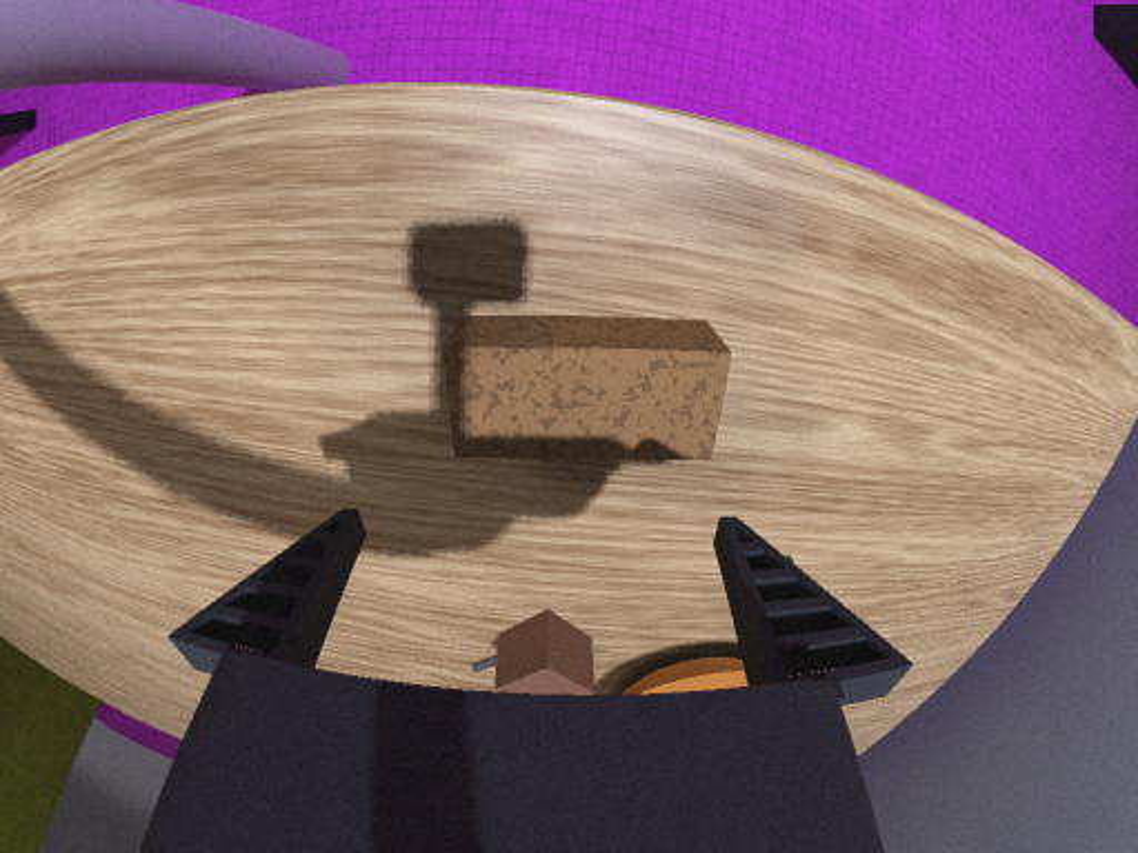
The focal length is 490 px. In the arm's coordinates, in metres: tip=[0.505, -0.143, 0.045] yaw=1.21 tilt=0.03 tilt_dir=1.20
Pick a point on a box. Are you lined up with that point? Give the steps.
Box: at (585, 387)
Where the gripper would land: (542, 407)
Offset right in the picture: about 0.016 m
Offset up in the picture: about 0.008 m
Picture right, in the arm's axes = (cos(yaw), sin(yaw)) = (cos(1.21), sin(1.21)) = (0.353, 0.936)
Picture up, in the arm's axes = (-sin(yaw), cos(yaw)) = (-0.936, 0.353)
Move = offset right * picture right + offset up * picture up = 0.016 * (0.353, 0.936) + 0.008 * (-0.936, 0.353) = (-0.002, 0.018) m
Goal = tip + move = (0.505, -0.143) + (-0.002, 0.018) = (0.503, -0.125) m
Length of the move = sqrt((-0.002)^2 + 0.018^2) = 0.018 m
Lined up (within 0.02 m)? 0.018 < 0.02, so yes
